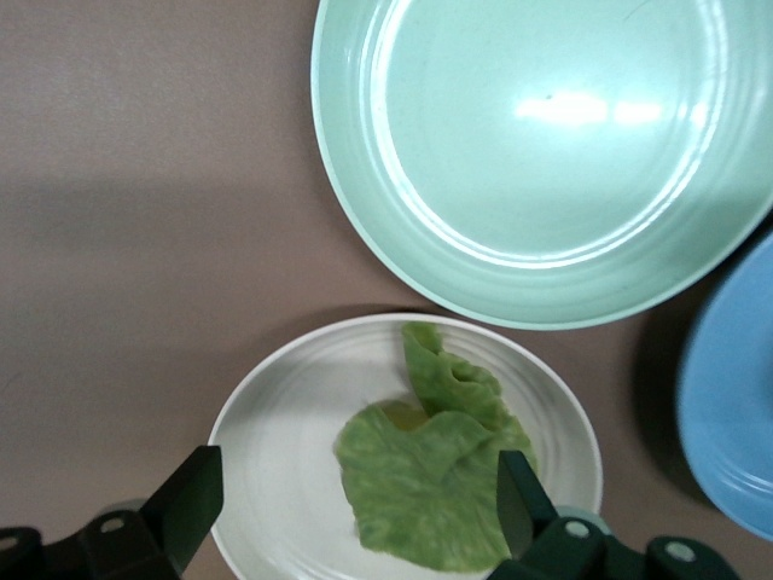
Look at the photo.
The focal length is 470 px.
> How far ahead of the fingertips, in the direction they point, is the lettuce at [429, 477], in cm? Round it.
Close to 8 centimetres.
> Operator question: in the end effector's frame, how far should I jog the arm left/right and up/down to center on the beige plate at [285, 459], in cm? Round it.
Move 5 centimetres left and 3 centimetres down.
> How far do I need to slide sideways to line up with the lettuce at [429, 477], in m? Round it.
It's 0.03 metres right.
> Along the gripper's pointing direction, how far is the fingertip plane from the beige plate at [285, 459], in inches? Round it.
I'd say 3 inches.
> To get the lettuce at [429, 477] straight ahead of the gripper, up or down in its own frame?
You'd move down.
